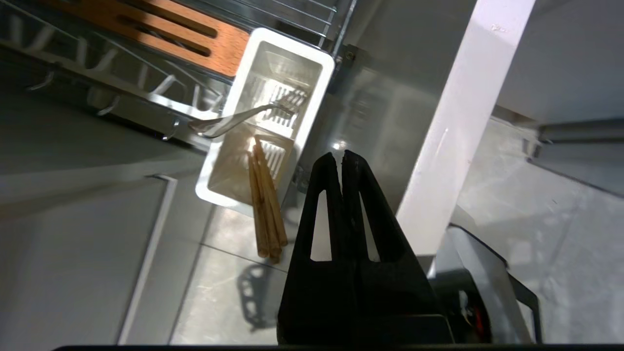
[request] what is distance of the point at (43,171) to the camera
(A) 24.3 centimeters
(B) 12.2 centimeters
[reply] A
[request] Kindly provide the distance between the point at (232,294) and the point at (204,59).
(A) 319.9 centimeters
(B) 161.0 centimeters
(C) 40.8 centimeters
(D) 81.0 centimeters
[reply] D
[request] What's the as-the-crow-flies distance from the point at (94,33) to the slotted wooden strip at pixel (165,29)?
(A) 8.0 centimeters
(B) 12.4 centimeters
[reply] A
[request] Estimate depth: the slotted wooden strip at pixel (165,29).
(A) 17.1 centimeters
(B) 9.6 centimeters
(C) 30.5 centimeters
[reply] C
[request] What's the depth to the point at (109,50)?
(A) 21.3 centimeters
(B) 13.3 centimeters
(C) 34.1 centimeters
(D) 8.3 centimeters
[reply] C
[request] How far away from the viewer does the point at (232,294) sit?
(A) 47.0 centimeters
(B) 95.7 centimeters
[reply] B
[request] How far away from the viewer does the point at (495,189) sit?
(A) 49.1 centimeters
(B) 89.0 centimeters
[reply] B
